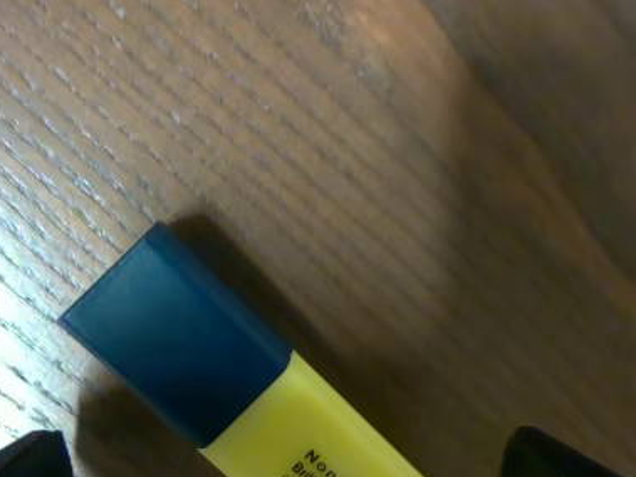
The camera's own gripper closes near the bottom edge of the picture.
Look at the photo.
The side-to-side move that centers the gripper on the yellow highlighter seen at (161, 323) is 2.0 cm to the left.
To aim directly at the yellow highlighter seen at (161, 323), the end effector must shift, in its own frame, up.
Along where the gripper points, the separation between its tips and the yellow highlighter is 0.6 cm.
